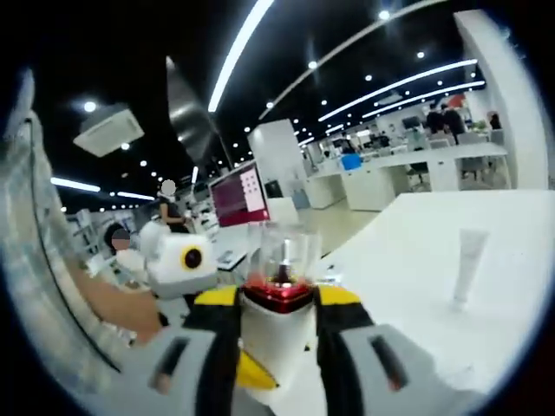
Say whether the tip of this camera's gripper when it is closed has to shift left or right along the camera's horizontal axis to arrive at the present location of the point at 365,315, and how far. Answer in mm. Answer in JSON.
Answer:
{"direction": "right", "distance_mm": 31}

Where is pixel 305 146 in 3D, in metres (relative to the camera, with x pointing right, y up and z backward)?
(0.839, 1.804, -5.234)

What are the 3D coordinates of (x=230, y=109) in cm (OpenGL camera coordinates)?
(-101.4, 207.2, -339.0)

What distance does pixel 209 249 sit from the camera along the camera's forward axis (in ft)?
0.59

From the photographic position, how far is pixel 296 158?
4.78 metres

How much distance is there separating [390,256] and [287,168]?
4338 mm

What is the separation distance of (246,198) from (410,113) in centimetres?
622.8

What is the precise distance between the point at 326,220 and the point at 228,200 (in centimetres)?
259.3

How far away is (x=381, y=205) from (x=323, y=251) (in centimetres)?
124.1

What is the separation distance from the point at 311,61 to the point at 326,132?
3351mm

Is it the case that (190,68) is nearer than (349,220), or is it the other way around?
(190,68)

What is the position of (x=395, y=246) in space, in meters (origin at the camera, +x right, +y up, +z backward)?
(0.406, -0.139, -0.525)

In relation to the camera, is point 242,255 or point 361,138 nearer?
point 242,255

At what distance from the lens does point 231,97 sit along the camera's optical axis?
2933mm

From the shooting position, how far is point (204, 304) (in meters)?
0.08

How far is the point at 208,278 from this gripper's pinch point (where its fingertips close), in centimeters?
9.9

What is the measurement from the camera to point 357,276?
47.3 centimetres

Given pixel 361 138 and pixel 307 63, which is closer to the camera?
pixel 307 63

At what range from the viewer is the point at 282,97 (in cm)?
346.4

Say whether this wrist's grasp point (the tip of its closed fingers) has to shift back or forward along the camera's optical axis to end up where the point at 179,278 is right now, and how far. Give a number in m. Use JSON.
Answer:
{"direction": "forward", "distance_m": 0.020}

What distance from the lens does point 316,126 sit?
5.18 m

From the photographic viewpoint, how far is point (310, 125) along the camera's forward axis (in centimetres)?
515.6

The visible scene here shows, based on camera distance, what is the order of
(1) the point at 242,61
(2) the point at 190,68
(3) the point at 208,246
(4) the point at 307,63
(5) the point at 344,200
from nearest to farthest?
1. (3) the point at 208,246
2. (2) the point at 190,68
3. (1) the point at 242,61
4. (4) the point at 307,63
5. (5) the point at 344,200

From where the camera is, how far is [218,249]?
614 mm

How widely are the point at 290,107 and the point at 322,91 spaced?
0.95m

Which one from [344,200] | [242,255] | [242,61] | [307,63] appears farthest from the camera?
[344,200]

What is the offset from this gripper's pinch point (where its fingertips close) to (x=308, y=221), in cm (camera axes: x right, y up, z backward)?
(56.7, -22.5, -328.8)
